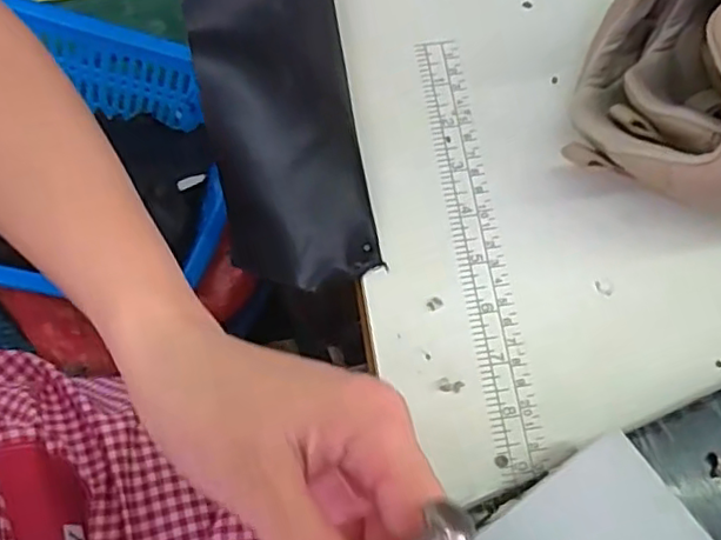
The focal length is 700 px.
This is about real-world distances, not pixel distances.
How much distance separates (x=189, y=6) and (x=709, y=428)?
0.316m

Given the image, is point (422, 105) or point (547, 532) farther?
point (422, 105)

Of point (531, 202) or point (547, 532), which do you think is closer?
point (547, 532)

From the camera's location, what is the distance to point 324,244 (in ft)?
1.103

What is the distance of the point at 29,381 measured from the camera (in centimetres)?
45.8

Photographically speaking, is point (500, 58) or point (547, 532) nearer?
point (547, 532)

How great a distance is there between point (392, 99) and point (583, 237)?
0.394ft

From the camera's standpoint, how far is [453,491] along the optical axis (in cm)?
30.5

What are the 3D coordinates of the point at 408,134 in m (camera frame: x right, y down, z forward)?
(0.024, -0.067, 0.363)

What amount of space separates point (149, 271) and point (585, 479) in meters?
0.188

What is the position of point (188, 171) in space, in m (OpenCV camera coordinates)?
(-0.249, -0.140, 1.016)

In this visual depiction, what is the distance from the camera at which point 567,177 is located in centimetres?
36.4

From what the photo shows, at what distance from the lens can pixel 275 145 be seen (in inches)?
12.94

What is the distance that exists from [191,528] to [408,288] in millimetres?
205

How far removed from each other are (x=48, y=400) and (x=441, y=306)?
0.285 metres

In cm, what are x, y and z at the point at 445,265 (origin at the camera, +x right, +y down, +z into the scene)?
(4.1, -0.1, 34.1)

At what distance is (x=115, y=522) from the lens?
40.4 centimetres

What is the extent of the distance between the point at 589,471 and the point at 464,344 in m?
0.080

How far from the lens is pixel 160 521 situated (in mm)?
405

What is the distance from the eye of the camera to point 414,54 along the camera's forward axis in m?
0.388

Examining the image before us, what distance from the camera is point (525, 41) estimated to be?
389mm
